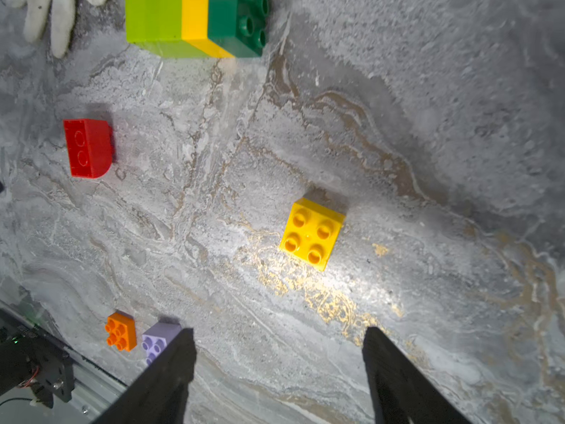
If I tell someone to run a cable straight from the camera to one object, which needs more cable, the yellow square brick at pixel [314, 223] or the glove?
The glove.
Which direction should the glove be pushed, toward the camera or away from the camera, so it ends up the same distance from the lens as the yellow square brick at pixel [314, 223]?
Toward the camera.
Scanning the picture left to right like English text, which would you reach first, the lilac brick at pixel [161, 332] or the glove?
The glove.
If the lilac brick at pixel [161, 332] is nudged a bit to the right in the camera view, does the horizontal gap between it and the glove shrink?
No.
